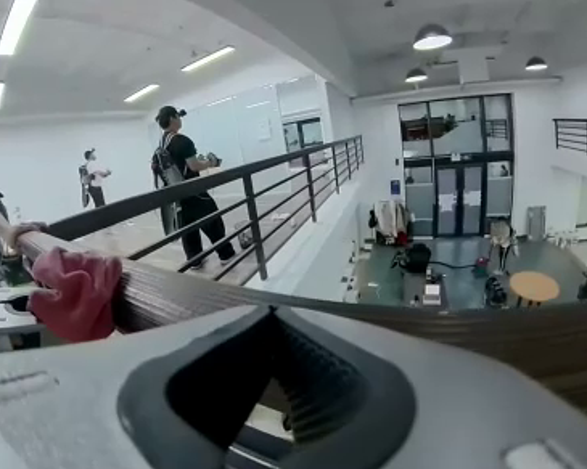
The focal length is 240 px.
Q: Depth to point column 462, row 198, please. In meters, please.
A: 6.74 metres.
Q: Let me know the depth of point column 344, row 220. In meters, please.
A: 3.25 metres.
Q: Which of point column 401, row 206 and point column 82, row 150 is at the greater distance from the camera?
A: Point column 401, row 206.
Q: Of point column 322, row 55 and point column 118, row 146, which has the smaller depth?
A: Point column 322, row 55.
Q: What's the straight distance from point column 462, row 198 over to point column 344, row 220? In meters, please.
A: 5.80 metres.
